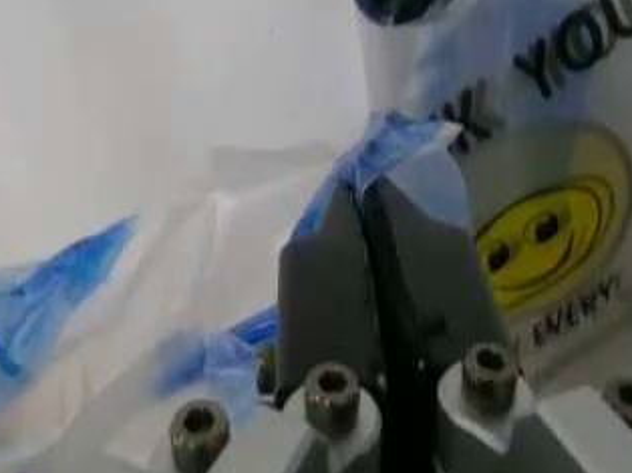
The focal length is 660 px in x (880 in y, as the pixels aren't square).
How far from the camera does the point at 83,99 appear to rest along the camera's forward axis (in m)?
0.57

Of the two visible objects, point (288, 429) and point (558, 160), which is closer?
point (288, 429)

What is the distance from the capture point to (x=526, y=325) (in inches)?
18.99

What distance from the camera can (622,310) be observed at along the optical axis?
476mm

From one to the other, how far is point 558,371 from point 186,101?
336 millimetres

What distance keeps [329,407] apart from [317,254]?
0.03 m

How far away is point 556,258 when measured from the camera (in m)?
0.46

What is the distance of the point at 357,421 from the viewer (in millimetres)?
92

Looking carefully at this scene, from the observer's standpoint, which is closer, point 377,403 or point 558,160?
point 377,403

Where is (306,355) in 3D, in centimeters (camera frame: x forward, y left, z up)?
(10.0, 0.1, -1.4)

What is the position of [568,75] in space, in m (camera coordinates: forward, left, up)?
(0.412, -0.159, 0.076)

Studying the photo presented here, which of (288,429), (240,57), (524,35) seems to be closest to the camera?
(288,429)

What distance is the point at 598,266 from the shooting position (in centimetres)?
46.3

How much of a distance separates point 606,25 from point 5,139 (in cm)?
53.7

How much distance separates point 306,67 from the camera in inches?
19.37

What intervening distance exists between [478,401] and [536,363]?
1.411ft

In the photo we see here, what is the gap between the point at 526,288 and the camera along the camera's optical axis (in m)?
0.47

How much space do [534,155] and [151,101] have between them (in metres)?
0.31

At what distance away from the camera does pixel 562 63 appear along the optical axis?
0.41 m

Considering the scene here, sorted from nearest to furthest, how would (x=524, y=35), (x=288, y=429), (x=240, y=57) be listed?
(x=288, y=429), (x=524, y=35), (x=240, y=57)

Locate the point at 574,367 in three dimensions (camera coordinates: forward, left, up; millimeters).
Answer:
(496, -194, -73)

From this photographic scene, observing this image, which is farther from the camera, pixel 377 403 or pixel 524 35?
pixel 524 35
